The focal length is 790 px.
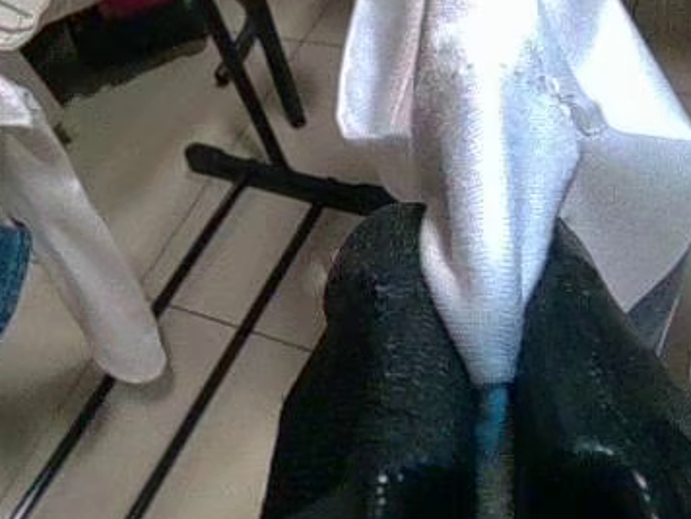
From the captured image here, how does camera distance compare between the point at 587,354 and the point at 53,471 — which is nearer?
the point at 587,354

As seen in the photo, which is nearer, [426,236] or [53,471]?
[426,236]

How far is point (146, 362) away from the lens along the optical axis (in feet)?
2.976

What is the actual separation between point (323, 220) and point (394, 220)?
3.455 feet

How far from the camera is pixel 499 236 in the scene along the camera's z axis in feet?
0.214

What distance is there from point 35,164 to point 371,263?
0.642 metres

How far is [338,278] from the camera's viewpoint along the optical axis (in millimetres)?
72

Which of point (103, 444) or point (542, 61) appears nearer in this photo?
point (542, 61)

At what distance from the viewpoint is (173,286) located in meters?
1.114

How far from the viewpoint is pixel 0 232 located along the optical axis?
1.665 feet

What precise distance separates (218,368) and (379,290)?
0.982 meters

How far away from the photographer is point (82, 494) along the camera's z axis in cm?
98.4

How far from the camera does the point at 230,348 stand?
103.7 centimetres

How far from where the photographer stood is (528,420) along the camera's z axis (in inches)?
2.41

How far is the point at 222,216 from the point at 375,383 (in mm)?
1120

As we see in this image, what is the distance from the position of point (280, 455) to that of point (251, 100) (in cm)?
100.0

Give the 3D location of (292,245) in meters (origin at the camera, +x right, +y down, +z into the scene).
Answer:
(-0.073, -0.018, 1.106)

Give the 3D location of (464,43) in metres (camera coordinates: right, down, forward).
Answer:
(0.011, -0.020, 0.072)

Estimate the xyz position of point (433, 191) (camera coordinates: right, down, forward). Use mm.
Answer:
(8, -6, 70)

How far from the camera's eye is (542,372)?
6.1 cm

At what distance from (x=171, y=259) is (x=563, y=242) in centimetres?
111.1
